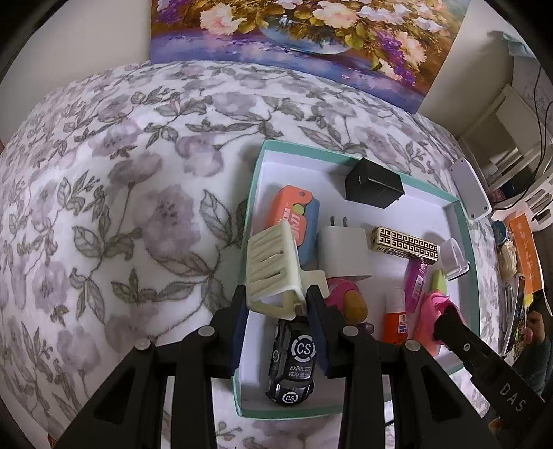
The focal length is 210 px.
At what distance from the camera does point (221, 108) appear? 23.4 centimetres
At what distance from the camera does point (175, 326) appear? 14.4 centimetres
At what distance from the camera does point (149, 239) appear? 16.4 centimetres
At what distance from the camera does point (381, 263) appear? 19.2 centimetres
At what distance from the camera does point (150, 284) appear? 15.2 centimetres
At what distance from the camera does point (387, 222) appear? 21.2 centimetres
